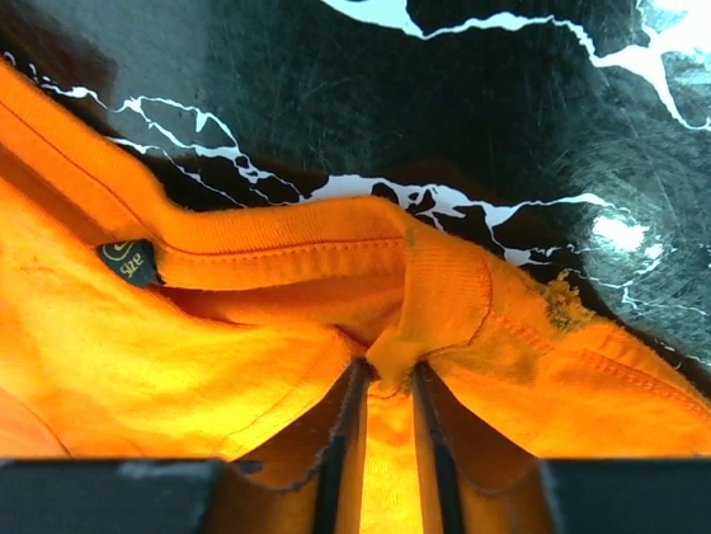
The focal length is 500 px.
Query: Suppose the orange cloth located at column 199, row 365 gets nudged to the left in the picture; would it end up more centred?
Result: no
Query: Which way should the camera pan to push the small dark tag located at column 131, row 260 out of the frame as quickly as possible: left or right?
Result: right
